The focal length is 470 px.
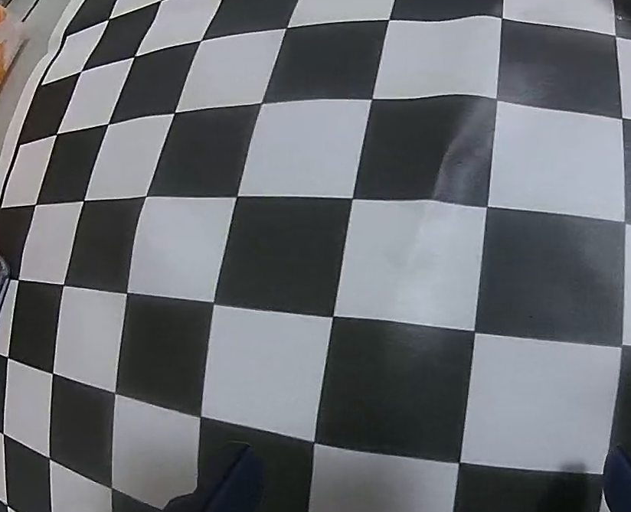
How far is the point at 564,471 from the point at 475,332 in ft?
0.16

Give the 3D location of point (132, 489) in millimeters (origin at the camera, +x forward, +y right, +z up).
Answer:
(157, -76, -85)

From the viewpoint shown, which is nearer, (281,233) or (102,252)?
(281,233)

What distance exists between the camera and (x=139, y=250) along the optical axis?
7.12 inches

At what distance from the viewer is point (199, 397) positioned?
0.510 ft

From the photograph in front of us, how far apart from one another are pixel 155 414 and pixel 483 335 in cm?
11.9

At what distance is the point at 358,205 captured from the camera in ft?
0.50

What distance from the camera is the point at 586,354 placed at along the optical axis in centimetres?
11.7

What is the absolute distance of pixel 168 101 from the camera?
19.9 centimetres

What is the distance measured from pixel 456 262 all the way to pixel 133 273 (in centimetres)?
12.3

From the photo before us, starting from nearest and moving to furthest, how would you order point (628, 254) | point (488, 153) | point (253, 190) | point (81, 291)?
1. point (628, 254)
2. point (488, 153)
3. point (253, 190)
4. point (81, 291)

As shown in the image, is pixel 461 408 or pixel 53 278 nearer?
pixel 461 408

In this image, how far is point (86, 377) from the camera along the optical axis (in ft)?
0.58

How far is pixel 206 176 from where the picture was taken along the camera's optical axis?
0.18 metres

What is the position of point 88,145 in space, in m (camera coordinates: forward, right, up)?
(0.213, -0.116, 0.057)

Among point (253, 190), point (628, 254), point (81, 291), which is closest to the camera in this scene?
point (628, 254)

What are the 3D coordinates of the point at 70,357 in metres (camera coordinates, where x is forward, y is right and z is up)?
(0.183, -0.109, -0.039)

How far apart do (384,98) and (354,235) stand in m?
0.05

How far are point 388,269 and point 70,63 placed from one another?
24.1 cm

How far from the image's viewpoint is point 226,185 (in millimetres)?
174

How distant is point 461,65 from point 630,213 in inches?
3.11

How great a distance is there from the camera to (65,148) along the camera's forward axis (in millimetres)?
220

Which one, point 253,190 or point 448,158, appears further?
point 253,190
